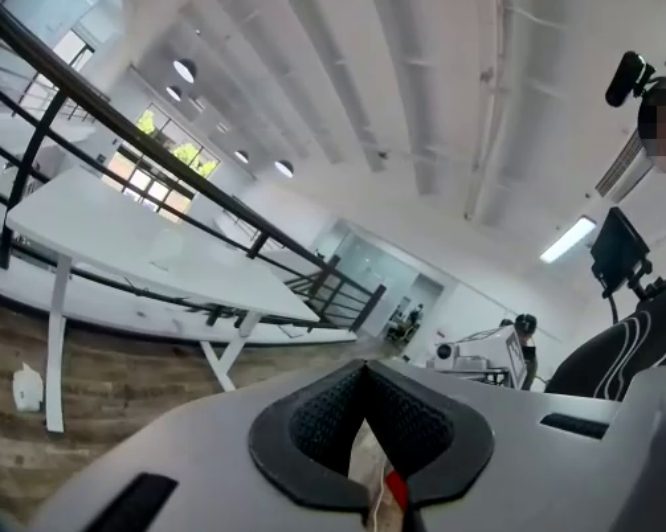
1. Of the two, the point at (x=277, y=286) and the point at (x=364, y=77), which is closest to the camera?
The closer one is the point at (x=277, y=286).
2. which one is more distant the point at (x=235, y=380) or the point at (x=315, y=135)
It would be the point at (x=315, y=135).
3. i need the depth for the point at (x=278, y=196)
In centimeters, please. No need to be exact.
I'd estimate 732cm.
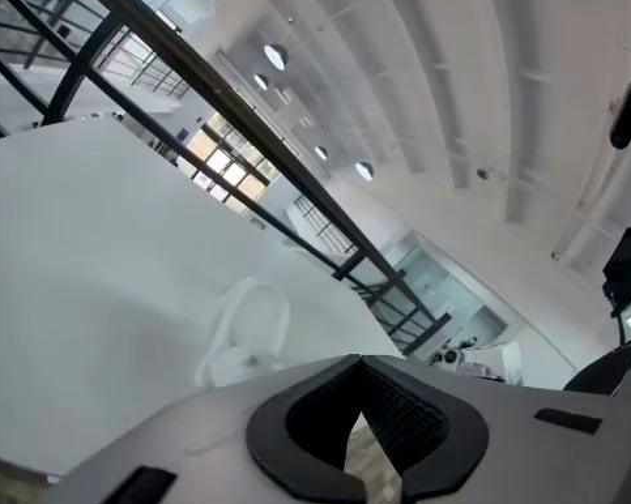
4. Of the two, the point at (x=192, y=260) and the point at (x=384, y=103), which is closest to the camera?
The closer one is the point at (x=192, y=260).
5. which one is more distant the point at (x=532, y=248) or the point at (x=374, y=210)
It would be the point at (x=374, y=210).
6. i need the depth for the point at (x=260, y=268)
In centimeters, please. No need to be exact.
I'd estimate 53cm.
